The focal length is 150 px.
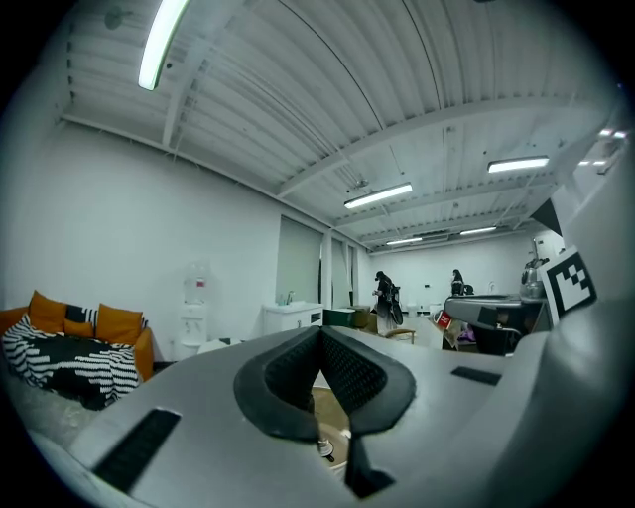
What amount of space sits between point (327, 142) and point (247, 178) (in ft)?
4.245

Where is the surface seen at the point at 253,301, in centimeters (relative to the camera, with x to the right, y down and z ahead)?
(-98.2, 73.4, 206.5)

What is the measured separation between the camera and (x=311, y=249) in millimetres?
3504

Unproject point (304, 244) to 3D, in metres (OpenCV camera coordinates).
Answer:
(-0.346, -0.166, 3.332)

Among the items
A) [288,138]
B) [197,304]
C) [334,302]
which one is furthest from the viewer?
[334,302]

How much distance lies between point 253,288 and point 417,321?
421.3 centimetres

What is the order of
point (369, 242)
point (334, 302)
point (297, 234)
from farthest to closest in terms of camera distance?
point (369, 242) > point (334, 302) > point (297, 234)

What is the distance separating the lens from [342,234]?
14.780 feet

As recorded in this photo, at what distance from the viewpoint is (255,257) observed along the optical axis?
2209 mm

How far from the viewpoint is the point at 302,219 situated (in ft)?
10.571

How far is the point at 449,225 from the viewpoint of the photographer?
347.3 cm

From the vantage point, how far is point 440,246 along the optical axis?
451.4 cm

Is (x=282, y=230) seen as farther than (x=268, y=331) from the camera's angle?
Yes

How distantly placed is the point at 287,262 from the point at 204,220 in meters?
1.603

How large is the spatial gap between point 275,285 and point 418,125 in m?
2.907

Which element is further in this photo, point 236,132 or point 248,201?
point 248,201

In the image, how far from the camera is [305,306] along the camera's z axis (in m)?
2.454

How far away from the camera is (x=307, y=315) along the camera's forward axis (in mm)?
2292

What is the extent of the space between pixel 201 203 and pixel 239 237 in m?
0.705

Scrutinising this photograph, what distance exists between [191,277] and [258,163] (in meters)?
1.756

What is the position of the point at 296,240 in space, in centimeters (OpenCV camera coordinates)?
(-49.5, -24.2, 314.2)

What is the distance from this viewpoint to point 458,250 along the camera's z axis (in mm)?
4134
